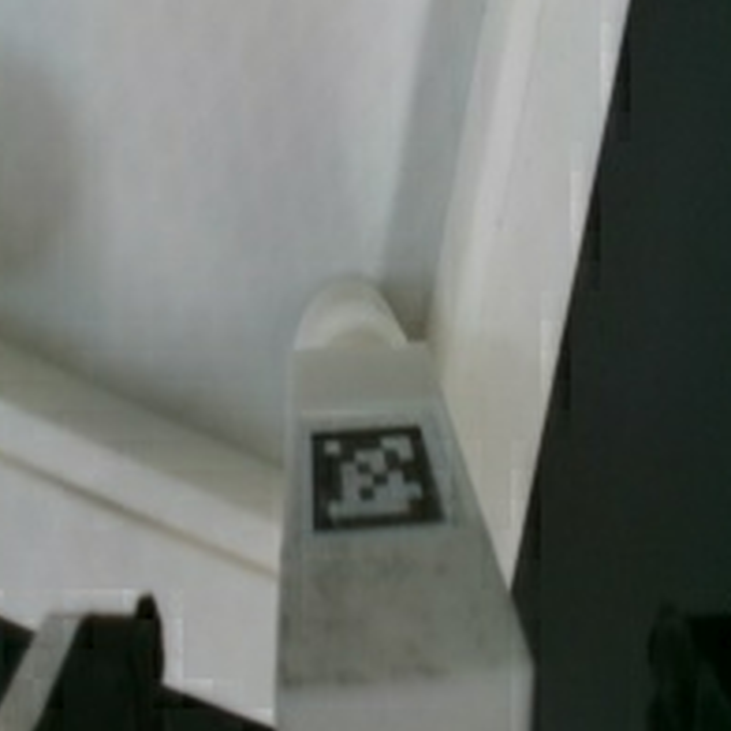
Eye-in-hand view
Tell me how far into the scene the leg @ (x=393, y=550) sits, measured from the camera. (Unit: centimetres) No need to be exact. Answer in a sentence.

Along the camera's viewing axis, the leg @ (x=393, y=550) is 8 centimetres out.

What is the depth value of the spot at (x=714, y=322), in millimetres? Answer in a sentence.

Looking through the camera, the spot at (x=714, y=322) is about 179 millimetres away.

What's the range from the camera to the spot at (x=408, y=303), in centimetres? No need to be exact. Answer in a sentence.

Relative to the camera, the spot at (x=408, y=303) sits at a depth of 16 centimetres.

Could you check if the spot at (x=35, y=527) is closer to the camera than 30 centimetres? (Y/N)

Y.

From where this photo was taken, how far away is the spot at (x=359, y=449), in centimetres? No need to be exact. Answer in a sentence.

Looking through the camera, the spot at (x=359, y=449) is about 10 centimetres away.

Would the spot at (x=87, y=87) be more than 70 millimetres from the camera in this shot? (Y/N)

Y.

